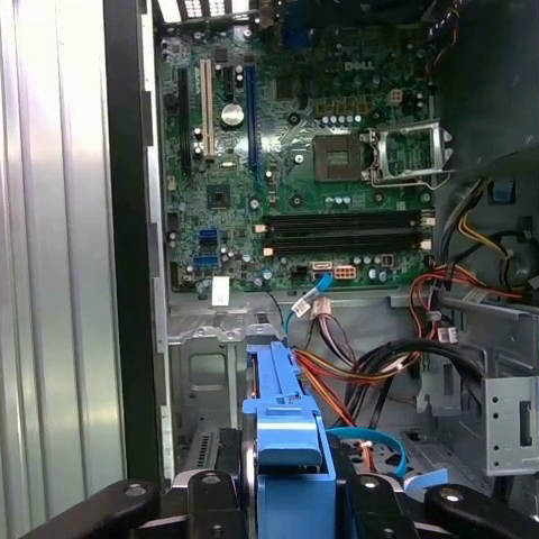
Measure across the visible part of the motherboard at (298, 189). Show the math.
Physical span ≈ 23.2 cm
Endpoints: (294, 31), (301, 286)
Span in pixels = √((301 − 294)² + (286 − 31)²) = 255 px
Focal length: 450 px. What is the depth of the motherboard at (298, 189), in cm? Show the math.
Depth = focal length × physical span / span in pixels = 450 × 23.2 / 255 = 40.9 cm
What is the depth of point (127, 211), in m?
0.25
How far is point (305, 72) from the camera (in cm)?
40.4
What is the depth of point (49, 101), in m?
0.42
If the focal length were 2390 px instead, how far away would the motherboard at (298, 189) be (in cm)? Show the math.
Depth = focal length × physical span / span in pixels = 2390 × 23.2 / 255 = 217.4 cm
